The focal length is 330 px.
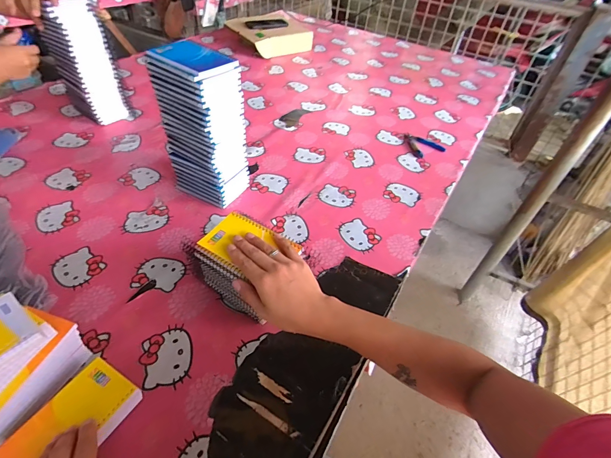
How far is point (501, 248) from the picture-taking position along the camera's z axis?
1.56 meters

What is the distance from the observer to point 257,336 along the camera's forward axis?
52.1 cm

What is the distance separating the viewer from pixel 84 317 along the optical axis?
1.713 ft

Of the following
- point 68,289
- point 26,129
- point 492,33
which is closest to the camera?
point 68,289

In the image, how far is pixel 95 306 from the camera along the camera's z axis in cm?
53.9

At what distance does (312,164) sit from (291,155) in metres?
0.06

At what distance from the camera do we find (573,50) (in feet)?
4.34

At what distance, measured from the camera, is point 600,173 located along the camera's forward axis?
159.9 centimetres

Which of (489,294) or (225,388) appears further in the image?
(489,294)

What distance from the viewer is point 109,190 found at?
0.74 metres

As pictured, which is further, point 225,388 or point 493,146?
point 493,146

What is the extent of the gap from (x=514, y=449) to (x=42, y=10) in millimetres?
1115

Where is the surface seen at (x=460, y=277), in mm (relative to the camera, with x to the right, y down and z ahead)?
(873, 273, 1869)

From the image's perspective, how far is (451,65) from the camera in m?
1.44

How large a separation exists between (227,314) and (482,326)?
1.50 m

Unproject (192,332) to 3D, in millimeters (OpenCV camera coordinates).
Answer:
(-176, 162, 519)

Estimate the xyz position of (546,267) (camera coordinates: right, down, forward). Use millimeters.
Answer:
(1376, 218, 1895)

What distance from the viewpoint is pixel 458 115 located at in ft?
3.64

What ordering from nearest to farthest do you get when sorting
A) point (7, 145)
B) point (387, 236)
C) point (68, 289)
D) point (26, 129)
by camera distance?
1. point (68, 289)
2. point (387, 236)
3. point (7, 145)
4. point (26, 129)

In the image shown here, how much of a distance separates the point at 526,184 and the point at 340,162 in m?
1.46

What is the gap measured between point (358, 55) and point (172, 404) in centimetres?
148.7

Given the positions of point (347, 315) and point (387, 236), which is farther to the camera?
point (387, 236)

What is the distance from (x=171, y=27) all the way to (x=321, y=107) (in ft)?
6.07
